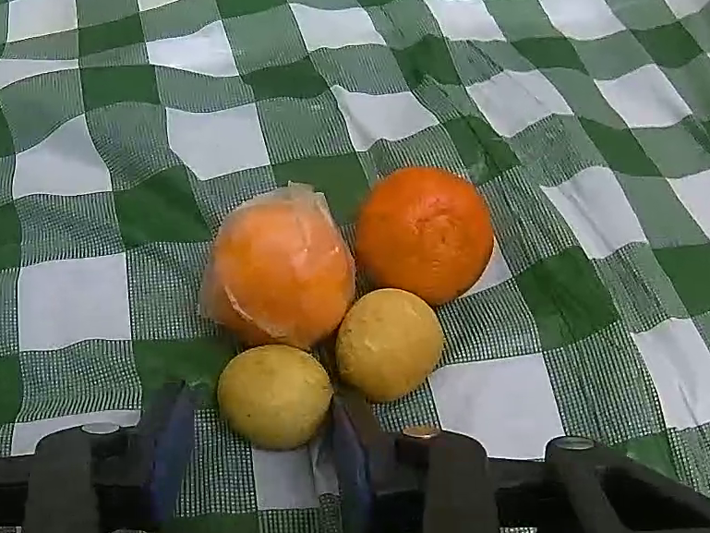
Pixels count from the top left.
Prompt: Find the true width of the orange seen at (x=425, y=234). Roughly is fine.
Response: The width across the orange seen at (x=425, y=234) works out to 37 mm.

